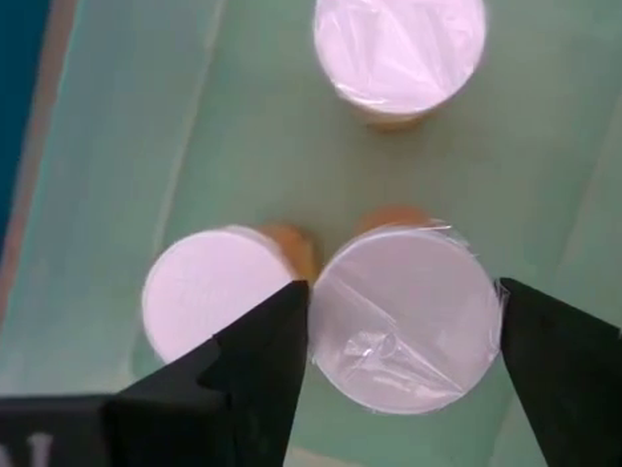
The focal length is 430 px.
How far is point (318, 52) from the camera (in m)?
0.107
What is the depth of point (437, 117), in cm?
17.2
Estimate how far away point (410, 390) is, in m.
0.093
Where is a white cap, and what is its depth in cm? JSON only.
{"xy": [223, 268], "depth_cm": 11.9}
